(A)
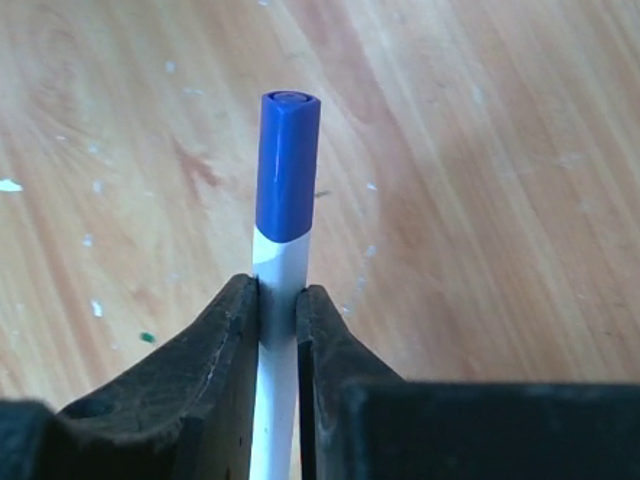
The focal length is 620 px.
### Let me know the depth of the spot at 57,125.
Somewhere near 9.2 inches.

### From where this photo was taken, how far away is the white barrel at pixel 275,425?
Depth: 6.2 inches.

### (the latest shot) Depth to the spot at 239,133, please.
Depth: 8.0 inches.

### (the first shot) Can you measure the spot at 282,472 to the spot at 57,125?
6.0 inches

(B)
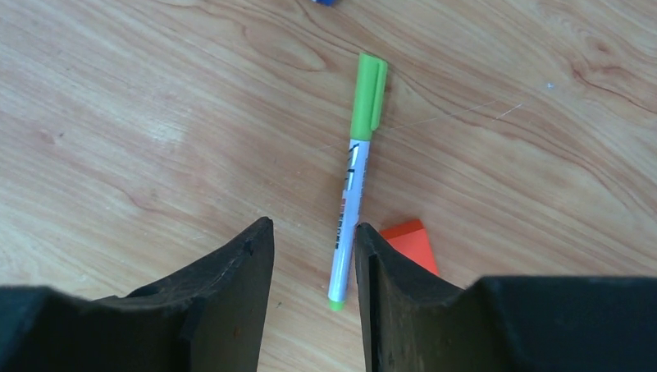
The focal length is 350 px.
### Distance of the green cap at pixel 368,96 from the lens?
6.7 inches from the camera.

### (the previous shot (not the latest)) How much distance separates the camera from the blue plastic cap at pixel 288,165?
Close to 4.9 inches.

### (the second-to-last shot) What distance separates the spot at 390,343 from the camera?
Maybe 7.6 inches.

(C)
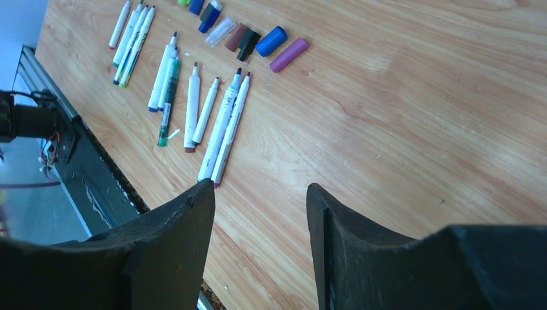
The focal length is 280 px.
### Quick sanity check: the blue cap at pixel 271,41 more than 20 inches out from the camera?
Nope.

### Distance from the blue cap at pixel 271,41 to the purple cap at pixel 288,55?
approx 0.9 inches

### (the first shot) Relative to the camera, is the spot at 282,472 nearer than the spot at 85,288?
Yep.

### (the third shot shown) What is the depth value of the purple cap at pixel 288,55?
Depth: 10.4 inches.

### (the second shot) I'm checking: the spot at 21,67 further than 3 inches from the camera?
Yep.

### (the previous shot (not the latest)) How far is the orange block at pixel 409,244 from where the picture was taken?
The orange block at pixel 409,244 sits about 7.4 inches away.

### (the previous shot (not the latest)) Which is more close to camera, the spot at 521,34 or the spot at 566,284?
The spot at 566,284, it seems.

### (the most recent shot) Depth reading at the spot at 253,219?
11.4 inches from the camera.

